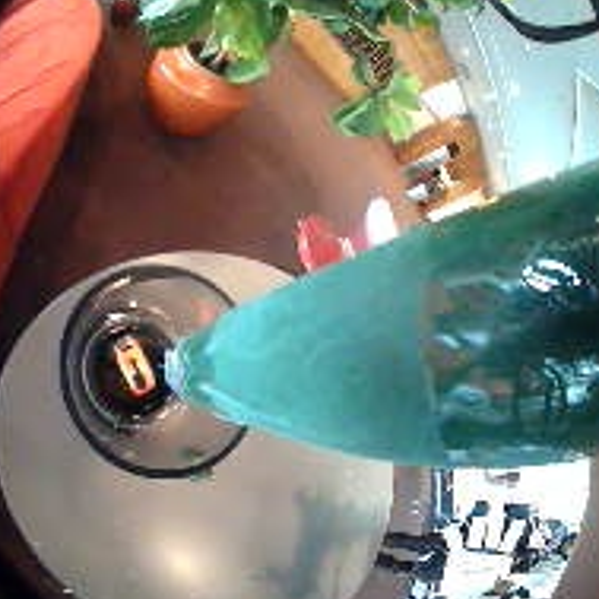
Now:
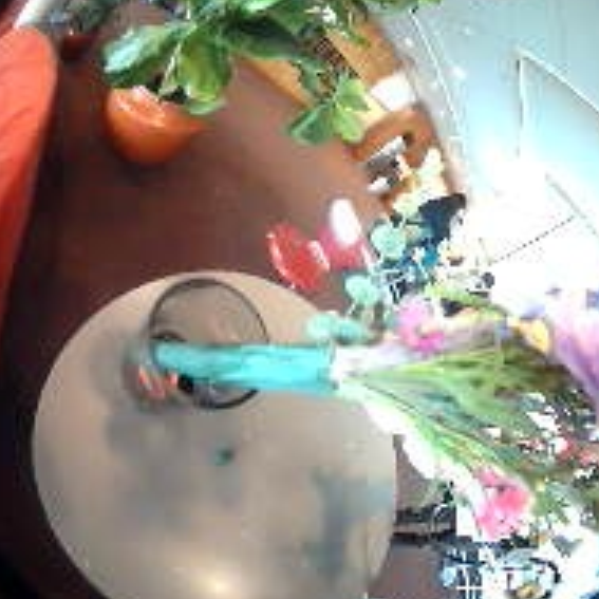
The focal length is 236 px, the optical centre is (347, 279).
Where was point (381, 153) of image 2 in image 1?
[425, 160]
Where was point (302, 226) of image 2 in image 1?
[335, 221]
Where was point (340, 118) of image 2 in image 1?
[390, 114]
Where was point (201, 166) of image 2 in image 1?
[240, 146]
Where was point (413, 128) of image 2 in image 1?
[460, 139]
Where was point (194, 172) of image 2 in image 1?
[233, 151]
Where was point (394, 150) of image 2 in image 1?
[438, 159]
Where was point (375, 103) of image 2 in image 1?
[426, 108]
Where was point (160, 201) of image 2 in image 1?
[192, 174]
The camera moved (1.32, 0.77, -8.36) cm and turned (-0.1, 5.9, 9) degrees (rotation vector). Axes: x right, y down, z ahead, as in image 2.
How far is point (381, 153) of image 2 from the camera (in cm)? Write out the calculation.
Match in image 1: (425, 160)
Lens distortion: too large to triangulate
Depth ≈ 597.9 cm
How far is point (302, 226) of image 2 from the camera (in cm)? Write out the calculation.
Match in image 1: (335, 221)
Lens distortion: small
Corrected for the turn = (335, 221) rotated by (0.1, -5.9, -9) degrees = (301, 224)
Shift in y = 224 - 226 = -2 px, too small to triangulate
Depth ≈ 239.8 cm
